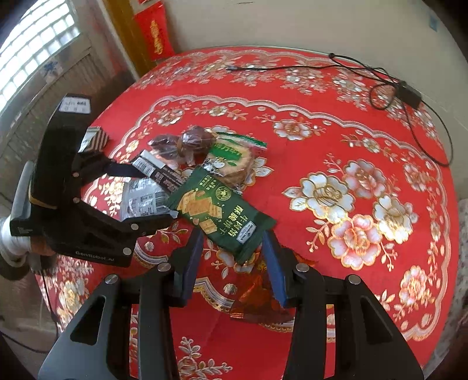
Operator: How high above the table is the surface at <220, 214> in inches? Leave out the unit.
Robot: 0.7
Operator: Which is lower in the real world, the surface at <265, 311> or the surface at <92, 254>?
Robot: surface at <265, 311>
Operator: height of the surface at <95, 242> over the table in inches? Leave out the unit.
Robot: 2.9
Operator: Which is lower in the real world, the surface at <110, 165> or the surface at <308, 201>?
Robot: surface at <308, 201>
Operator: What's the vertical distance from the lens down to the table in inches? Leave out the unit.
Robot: 6.5
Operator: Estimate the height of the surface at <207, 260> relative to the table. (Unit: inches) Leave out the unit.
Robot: 0.0
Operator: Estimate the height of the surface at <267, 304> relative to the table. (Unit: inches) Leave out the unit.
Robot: 1.3
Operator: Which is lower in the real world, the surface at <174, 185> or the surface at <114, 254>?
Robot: surface at <174, 185>
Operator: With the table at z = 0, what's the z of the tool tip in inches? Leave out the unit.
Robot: 1.4
